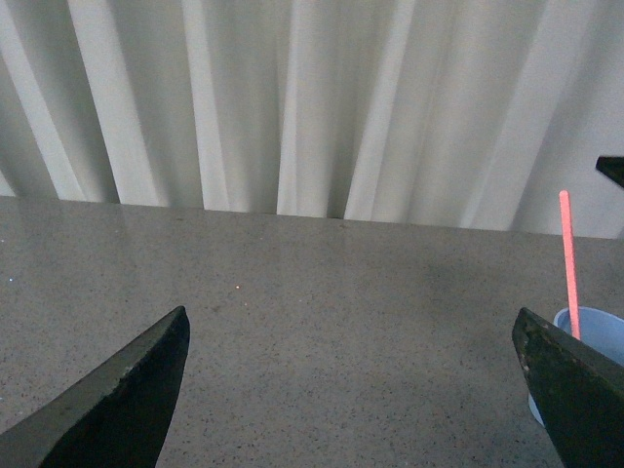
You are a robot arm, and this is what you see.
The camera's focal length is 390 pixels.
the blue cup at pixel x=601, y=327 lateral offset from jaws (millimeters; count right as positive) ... 252
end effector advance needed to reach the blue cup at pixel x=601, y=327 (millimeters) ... 184
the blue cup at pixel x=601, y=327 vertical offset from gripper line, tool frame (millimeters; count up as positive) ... -173
